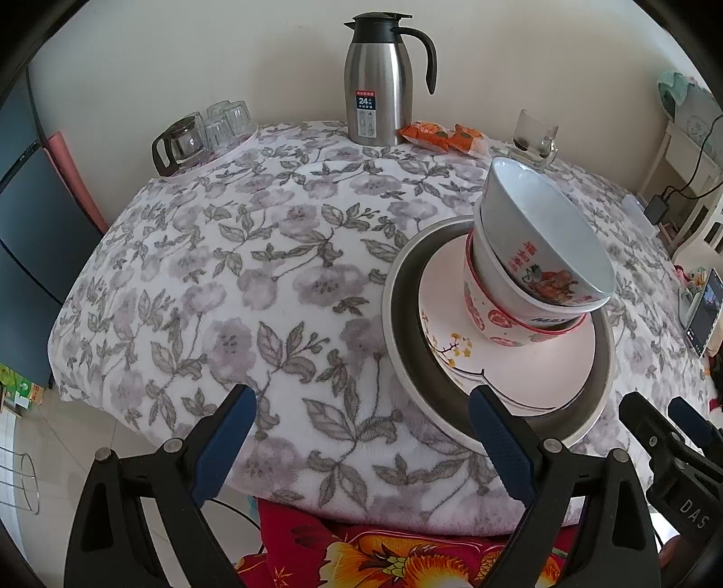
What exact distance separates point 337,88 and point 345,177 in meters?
0.319

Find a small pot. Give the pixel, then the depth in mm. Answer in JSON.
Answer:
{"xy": [199, 136], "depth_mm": 445}

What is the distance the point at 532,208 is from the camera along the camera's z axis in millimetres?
173

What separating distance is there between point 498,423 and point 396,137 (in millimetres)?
520

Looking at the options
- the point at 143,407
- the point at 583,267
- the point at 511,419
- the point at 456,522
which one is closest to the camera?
the point at 511,419

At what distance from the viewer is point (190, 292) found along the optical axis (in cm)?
30.9

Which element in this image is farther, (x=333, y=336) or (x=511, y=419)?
(x=333, y=336)

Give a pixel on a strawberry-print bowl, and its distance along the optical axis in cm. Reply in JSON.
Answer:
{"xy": [488, 321], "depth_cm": 18.6}

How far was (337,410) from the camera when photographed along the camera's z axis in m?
0.236

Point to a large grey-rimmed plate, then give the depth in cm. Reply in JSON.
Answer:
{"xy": [402, 362], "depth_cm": 19.2}

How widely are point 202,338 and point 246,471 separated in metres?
0.154

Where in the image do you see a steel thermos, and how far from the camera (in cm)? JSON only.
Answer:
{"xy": [380, 77], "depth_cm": 34.9}

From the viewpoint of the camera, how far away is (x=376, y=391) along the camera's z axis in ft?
0.795

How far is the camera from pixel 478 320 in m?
0.204

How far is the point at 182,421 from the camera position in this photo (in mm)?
228

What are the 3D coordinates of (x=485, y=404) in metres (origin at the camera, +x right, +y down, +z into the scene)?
(0.047, 0.035, 0.093)

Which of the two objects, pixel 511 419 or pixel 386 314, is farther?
pixel 386 314

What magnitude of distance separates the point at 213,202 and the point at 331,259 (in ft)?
0.870

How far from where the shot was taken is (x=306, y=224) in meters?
0.354

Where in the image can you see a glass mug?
(533, 136)

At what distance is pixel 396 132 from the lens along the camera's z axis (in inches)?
17.33

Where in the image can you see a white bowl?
(542,235)

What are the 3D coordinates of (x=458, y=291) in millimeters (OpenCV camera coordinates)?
(89, -18, 239)
